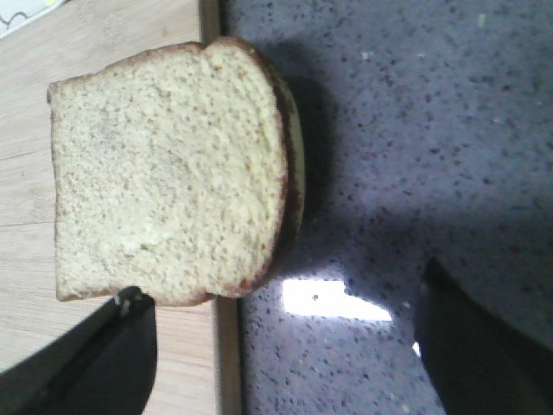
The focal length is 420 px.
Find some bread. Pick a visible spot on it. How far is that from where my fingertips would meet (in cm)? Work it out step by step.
Where the fingertips would meet: pixel (284, 314), depth ≈ 11.7 cm
Bread: pixel (177, 151), depth ≈ 18.3 cm
Ahead = object depth - fingertip depth = 18.3 - 11.7 = 6.6 cm
Right of the fingertips ≈ -4.4 cm
Down from the fingertips ≈ -5.2 cm
Distance = √(ahead² + right² + down²) = √(6.6² + (-4.4)² + (-5.2)²) = 9.5 cm
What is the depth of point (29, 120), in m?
0.280
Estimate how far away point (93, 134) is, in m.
0.215
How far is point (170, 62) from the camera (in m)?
0.186
